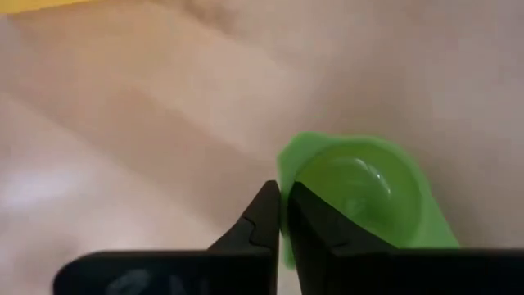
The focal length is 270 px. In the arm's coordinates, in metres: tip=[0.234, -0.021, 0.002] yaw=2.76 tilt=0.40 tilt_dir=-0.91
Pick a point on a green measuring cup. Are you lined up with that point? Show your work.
Green measuring cup: pixel (359, 197)
Where the gripper would land: (296, 181)
Gap right in the picture: about 0.028 m
Gap up in the picture: about -0.002 m
Picture right, in the arm's axes = (cos(yaw), sin(yaw)) = (cos(2.76), sin(2.76)) = (-0.928, 0.372)
Picture up, in the arm's axes = (-sin(yaw), cos(yaw)) = (-0.372, -0.928)
Move = gap right * picture right + gap up * picture up = 0.028 * (-0.928, 0.372) + (-0.002) * (-0.372, -0.928) = (-0.025, 0.012) m
Goal = tip + move = (0.234, -0.021) + (-0.025, 0.012) = (0.209, -0.009) m
Length of the move = sqrt((-0.025)^2 + 0.012^2) = 0.028 m
Lined up (within 0.02 m)? 0.028 >= 0.02, so no
